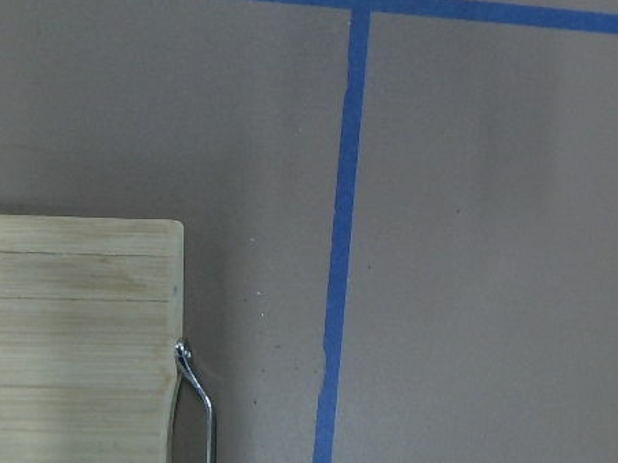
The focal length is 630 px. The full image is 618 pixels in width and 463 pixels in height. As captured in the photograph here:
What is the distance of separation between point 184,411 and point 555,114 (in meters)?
0.265

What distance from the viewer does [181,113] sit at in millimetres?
362

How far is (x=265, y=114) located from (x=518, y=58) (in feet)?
0.483

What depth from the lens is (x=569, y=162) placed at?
354 millimetres

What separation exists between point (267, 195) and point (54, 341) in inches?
5.30

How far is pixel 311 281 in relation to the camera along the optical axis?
35.3 centimetres

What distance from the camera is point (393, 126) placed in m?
0.358

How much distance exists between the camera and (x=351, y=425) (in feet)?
1.137

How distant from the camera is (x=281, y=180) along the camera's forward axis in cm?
35.8

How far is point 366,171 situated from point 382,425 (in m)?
0.142

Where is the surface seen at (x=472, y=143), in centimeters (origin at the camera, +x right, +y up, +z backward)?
(9.2, 5.0, -35.7)

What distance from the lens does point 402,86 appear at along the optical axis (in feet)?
1.180

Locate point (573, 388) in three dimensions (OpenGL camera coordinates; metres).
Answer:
(0.149, -0.088, -0.345)

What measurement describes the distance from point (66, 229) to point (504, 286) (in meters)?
0.237

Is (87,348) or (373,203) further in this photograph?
(373,203)

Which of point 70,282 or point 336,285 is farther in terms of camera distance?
point 336,285

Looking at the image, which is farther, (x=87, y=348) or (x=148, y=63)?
(x=148, y=63)

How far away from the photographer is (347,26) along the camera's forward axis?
363 millimetres

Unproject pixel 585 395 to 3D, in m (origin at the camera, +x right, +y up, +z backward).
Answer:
(0.156, -0.092, -0.344)

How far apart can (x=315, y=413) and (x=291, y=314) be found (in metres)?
0.057

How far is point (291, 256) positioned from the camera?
1.163ft
